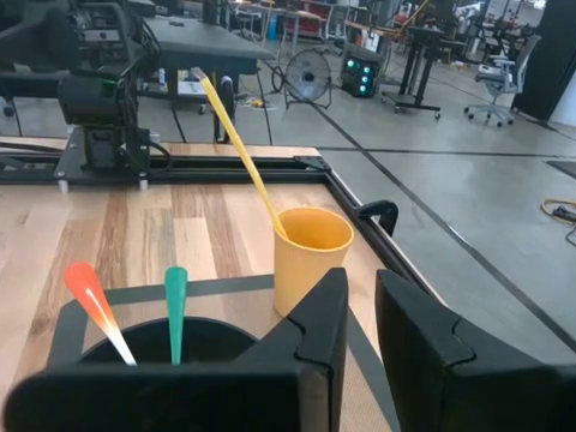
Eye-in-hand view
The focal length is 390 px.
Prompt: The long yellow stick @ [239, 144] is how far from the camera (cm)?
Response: About 32 cm from the camera.

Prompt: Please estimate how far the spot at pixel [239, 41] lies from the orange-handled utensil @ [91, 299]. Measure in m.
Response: About 1.01 m.

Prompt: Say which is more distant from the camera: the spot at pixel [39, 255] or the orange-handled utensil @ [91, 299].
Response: Farther: the spot at pixel [39, 255]

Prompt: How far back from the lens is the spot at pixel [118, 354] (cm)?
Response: Close to 28 cm.

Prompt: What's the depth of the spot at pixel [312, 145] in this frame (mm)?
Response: Estimated at 3290 mm.

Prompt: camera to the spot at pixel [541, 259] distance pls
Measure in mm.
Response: The depth is 2203 mm.

